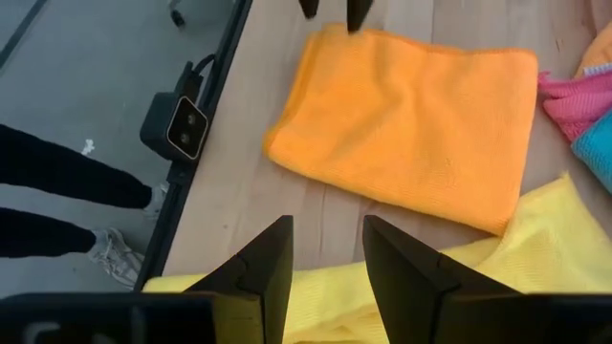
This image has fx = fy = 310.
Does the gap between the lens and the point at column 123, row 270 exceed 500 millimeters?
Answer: Yes
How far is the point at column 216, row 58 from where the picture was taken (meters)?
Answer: Around 0.327 meters
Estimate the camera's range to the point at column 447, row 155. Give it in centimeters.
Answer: Around 23.4 centimeters
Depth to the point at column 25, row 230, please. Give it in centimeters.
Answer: Around 82.3 centimeters
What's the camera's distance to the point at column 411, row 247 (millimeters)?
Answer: Around 78 millimeters
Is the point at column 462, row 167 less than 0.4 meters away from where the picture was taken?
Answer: Yes
